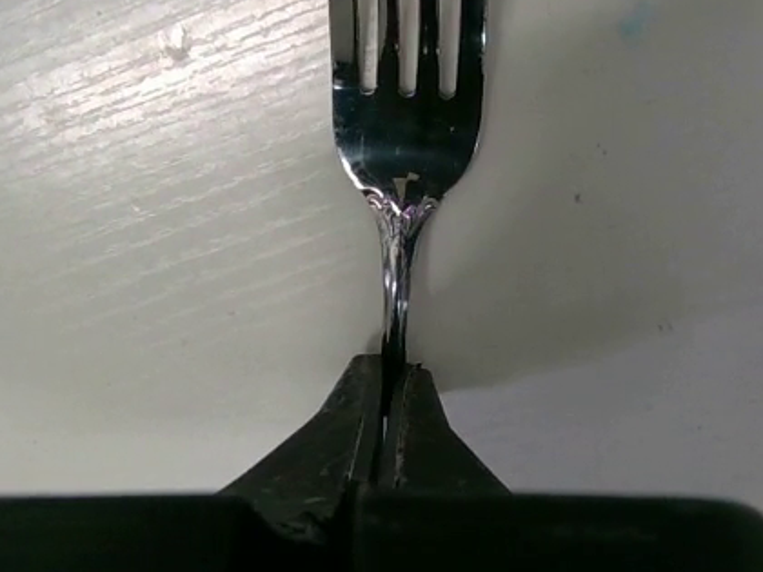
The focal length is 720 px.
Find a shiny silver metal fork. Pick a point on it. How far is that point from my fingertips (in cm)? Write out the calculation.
Where the fingertips would meet: pixel (392, 378), depth ≈ 14.9 cm
Shiny silver metal fork: pixel (407, 147), depth ≈ 12.9 cm
Forward = object depth - fingertip depth = 12.9 - 14.9 = -2.0 cm
Right of the fingertips ≈ 0.4 cm
Down from the fingertips ≈ -4.4 cm
Total distance = sqrt(forward^2 + right^2 + down^2) = sqrt((-2.0)^2 + 0.4^2 + (-4.4)^2) = 4.8 cm
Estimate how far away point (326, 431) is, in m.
0.103
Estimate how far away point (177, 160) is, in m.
0.134
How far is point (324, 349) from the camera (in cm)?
15.1
